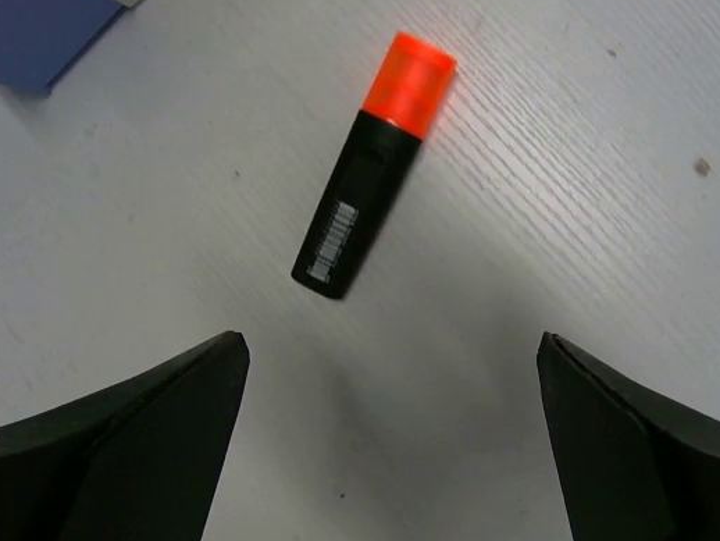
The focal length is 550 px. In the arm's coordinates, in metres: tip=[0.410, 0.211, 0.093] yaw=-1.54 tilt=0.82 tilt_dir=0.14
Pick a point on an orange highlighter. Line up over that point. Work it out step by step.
Orange highlighter: at (394, 120)
Where the gripper would land: (422, 311)
Gap right in the picture ≈ -0.009 m
Gap up in the picture ≈ 0.074 m
Picture right, in the arm's axes = (cos(yaw), sin(yaw)) = (cos(-1.54), sin(-1.54)) = (0.031, -1.000)
Picture up, in the arm's axes = (-sin(yaw), cos(yaw)) = (1.000, 0.031)
Move = gap right × picture right + gap up × picture up = -0.009 × (0.031, -1.000) + 0.074 × (1.000, 0.031) = (0.074, 0.011) m
Goal = tip + move = (0.410, 0.211) + (0.074, 0.011) = (0.484, 0.222) m
Length of the move = √(0.074² + 0.011²) = 0.075 m
Lined up to begin with (within 0.02 m)? 0.075 ≥ 0.02, so no
